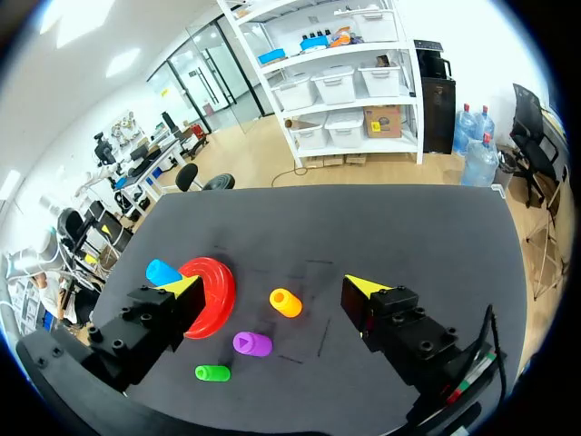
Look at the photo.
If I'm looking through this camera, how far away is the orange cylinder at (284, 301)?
Somewhere near 22.4 cm.

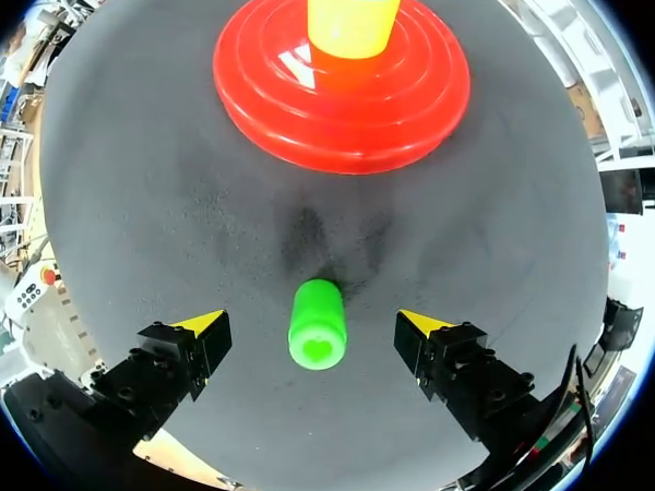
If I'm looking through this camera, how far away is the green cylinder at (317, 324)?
Somewhere near 8.3 cm.

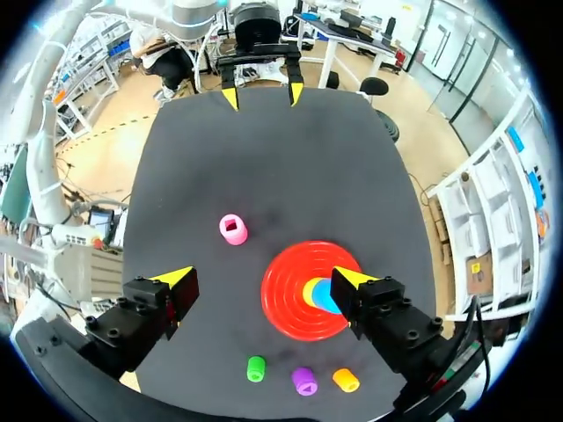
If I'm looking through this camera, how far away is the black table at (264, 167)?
Somewhere near 36.9 cm.

